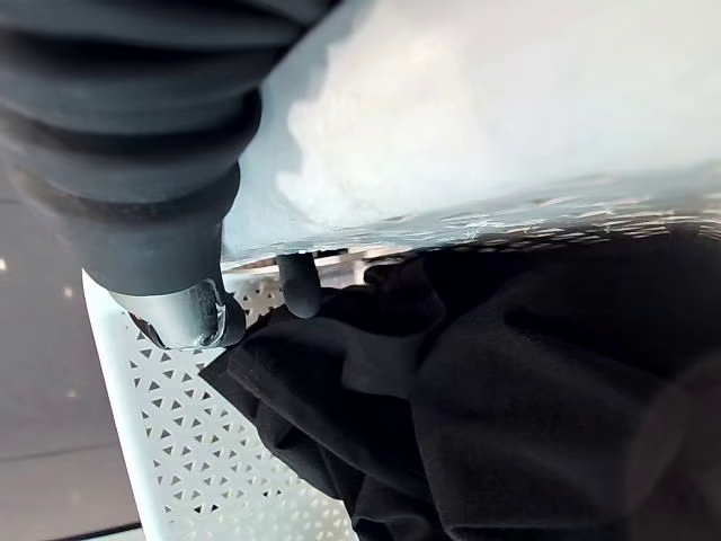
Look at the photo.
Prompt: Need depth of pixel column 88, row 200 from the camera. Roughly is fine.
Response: Its depth is about 2 inches.

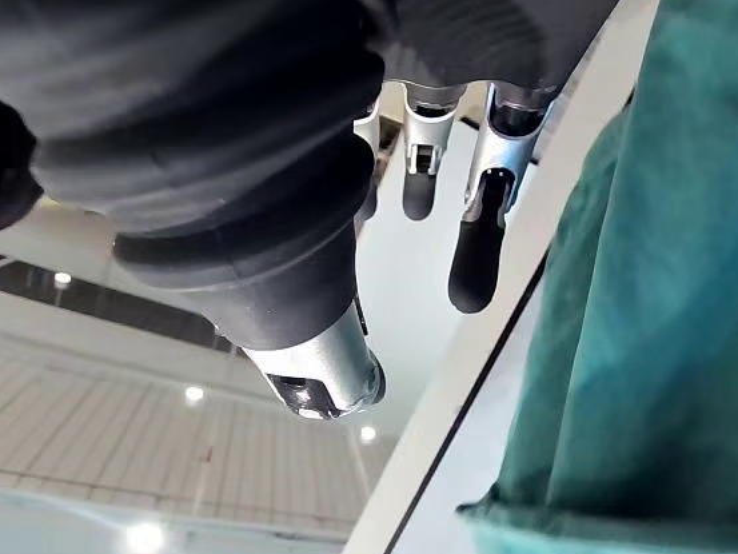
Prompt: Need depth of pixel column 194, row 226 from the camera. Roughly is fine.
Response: Its depth is about 2 inches.

